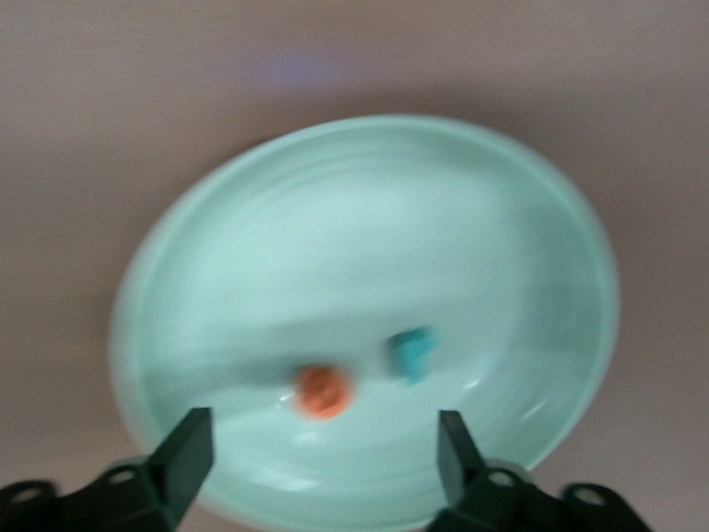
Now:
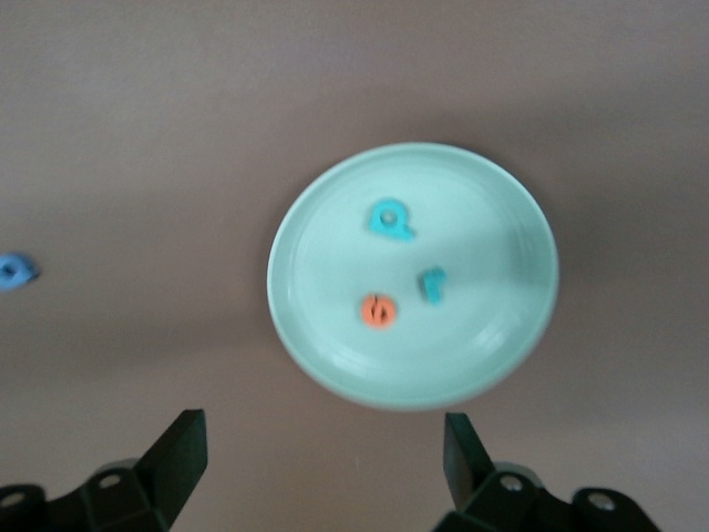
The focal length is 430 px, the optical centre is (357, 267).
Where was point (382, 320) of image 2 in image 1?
[329, 404]
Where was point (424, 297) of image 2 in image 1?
[399, 370]
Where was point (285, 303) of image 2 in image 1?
[160, 388]
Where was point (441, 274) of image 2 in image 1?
[426, 336]
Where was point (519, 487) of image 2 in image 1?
on the gripper
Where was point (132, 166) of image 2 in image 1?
out of view
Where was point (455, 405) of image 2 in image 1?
[430, 510]
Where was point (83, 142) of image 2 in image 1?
out of view
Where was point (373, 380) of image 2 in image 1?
[313, 495]
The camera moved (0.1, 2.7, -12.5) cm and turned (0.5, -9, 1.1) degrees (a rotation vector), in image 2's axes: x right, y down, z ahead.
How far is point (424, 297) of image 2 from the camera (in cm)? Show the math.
In image 1: (399, 370)
Lens distortion: small
Without the rotation = (399, 370) rotated by (-0.5, 9, -1.1) degrees = (471, 375)
Shift in y = 375 − 297 = 78 px
Pixels from centre = 375 − 267 = 108 px
Depth = (focal length × move down − pixels from centre × move ahead) / shift = (430 × 2.7 − 108 × (-12.5)) / 78 = (1161 − (-1350)) / 78 = 2511 / 78 = 32.2 cm
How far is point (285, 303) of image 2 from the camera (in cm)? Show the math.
In image 1: (160, 388)
Lens distortion: small
Without the rotation = (160, 388) rotated by (-0.5, 9, -1.1) degrees = (239, 388)
Shift in y = 388 − 303 = 85 px
Pixels from centre = 388 − 267 = 121 px
Depth = (focal length × move down − pixels from centre × move ahead) / shift = (430 × 2.7 − 121 × (-12.5)) / 85 = (1161 − (-1512.5)) / 85 = 2673.5 / 85 = 31.5 cm
